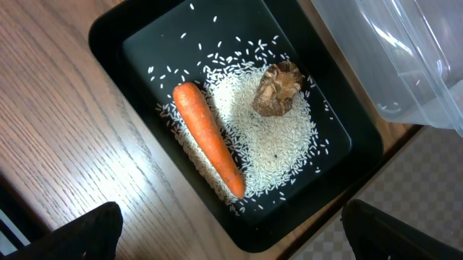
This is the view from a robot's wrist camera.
Q: What's the offset between my fingertips and the carrot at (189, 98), per axis of my own frame in inches? No need to be exact. Use signs: + is right and down and forward.
A: -2, 0, 6
Q: how far left right up down to get on the black tray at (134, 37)
Measure in inches. No need to be exact. Use signs: + is right and down.
A: -4, -2
Q: what's the forward distance to the black tray from the fingertips along the approach axis
Measure in inches. No need to be exact.
A: 8
